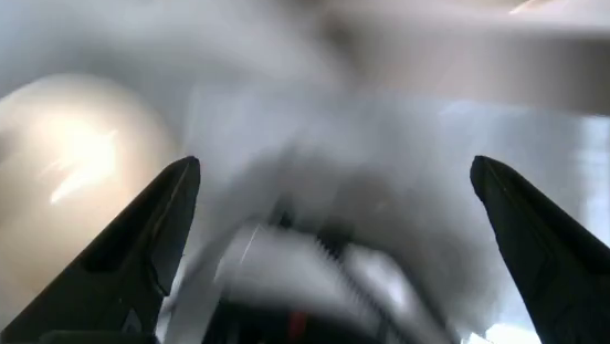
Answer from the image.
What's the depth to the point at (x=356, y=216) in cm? 76.1 cm
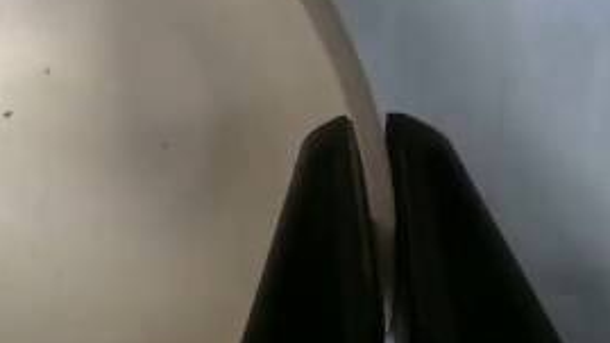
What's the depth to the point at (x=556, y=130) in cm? 66.8 cm
